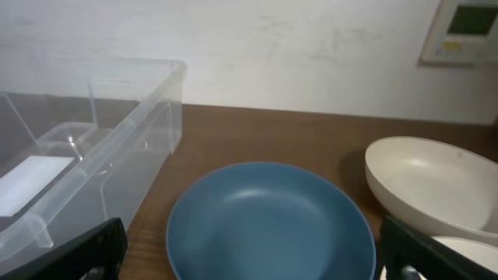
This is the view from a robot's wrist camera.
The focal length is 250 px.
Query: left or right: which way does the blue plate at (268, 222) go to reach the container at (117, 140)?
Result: left
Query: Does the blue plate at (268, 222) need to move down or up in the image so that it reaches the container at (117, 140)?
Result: up
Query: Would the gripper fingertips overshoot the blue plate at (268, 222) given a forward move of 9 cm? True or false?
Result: false
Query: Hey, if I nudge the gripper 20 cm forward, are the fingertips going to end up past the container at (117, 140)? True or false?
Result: true
